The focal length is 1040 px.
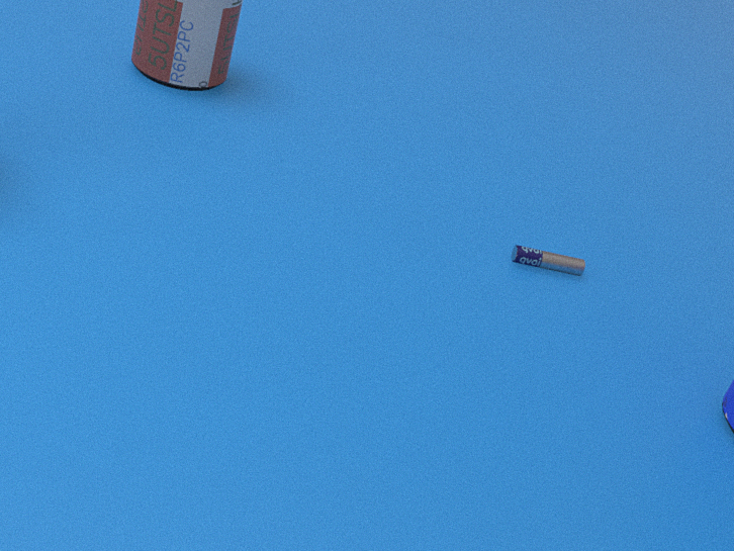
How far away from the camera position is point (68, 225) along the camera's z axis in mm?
529

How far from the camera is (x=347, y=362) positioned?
1.627 feet

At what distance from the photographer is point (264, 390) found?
462mm

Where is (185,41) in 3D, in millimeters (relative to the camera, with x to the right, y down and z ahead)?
(-118, -152, 677)

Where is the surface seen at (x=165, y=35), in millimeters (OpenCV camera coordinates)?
(-131, -156, 676)

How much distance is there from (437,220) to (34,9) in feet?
1.11

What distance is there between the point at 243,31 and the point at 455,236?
11.60 inches

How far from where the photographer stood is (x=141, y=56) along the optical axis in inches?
27.27

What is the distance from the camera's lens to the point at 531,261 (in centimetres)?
61.8

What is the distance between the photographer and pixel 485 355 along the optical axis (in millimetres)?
532

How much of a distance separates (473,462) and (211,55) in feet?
1.17

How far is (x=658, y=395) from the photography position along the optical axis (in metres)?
0.54

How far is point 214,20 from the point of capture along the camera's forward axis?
26.57 inches

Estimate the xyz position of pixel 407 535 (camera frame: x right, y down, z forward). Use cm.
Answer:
(1.6, 10.3, 41.2)

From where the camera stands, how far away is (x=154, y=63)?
0.69m

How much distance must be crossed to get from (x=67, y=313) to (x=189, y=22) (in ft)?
0.88
